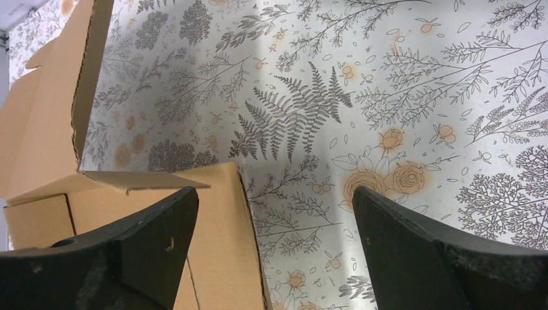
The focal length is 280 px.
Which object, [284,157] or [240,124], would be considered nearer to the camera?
[284,157]

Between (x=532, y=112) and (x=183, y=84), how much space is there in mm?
377

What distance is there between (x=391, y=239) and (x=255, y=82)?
27.0cm

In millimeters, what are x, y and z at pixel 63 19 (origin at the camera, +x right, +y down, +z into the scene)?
(-418, -273, 542)

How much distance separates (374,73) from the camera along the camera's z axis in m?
0.27

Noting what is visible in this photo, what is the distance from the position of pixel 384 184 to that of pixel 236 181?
0.489 ft

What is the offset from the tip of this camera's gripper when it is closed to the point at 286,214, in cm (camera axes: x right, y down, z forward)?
(1.2, 4.3, 15.5)

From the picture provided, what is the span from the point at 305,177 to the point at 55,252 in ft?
0.81

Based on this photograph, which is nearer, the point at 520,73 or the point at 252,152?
the point at 520,73

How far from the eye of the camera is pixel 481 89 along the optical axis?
23.3cm

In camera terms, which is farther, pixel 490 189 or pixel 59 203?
pixel 59 203

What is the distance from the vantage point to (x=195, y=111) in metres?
0.37

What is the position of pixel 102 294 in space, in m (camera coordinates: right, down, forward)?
(-0.044, 0.034, 0.069)

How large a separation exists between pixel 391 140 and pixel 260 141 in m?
0.14

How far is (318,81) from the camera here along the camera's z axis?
0.30 m

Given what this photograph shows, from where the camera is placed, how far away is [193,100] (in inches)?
14.77

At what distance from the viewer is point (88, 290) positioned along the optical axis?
6.4 centimetres

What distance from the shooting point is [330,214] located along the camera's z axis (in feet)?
0.93

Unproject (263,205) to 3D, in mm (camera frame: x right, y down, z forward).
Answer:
(-14, 53, 317)

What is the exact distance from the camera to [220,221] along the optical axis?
0.20 meters

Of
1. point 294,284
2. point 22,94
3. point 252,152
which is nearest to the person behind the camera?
point 294,284

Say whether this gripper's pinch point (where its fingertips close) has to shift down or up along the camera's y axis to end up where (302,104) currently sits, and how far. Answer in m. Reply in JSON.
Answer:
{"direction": "up", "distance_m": 0.077}

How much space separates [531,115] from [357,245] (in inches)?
7.01

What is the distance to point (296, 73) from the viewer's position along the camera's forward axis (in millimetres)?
310

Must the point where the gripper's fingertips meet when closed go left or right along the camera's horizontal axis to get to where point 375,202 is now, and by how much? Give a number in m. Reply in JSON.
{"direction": "right", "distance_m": 0.042}

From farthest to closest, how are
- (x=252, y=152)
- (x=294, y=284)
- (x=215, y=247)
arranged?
1. (x=252, y=152)
2. (x=294, y=284)
3. (x=215, y=247)

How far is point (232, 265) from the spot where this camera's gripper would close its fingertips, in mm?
80
